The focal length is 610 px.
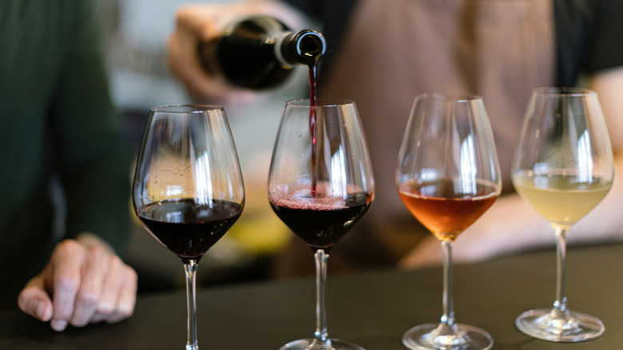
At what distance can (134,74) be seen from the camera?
3.42m

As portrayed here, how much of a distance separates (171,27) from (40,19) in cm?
226

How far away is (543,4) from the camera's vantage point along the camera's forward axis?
5.19 ft

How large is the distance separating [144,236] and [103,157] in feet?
4.59

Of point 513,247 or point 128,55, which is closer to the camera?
point 513,247

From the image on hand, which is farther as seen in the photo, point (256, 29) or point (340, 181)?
point (256, 29)

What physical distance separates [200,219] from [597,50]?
1.27 m

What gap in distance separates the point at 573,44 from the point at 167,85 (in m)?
2.46

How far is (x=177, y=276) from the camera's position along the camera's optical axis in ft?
7.75

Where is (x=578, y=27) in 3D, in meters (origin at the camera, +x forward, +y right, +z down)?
(1.58, 0.70, -0.38)

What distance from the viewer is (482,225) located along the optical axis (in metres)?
1.32

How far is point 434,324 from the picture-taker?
821 mm

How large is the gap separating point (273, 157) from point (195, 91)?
0.79 meters

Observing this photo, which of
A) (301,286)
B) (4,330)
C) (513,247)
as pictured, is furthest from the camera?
(513,247)

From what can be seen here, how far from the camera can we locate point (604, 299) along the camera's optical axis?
90cm

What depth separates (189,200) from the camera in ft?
2.23

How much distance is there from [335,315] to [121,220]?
60 cm

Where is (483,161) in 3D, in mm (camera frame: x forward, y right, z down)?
(795, 226, -18)

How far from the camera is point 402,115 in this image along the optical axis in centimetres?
162

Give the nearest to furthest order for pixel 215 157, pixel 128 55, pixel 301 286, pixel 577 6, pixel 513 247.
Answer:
pixel 215 157
pixel 301 286
pixel 513 247
pixel 577 6
pixel 128 55

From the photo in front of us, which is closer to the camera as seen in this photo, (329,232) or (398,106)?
(329,232)

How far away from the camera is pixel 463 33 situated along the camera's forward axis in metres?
1.64

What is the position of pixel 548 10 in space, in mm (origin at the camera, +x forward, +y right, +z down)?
(1590, 622, -431)
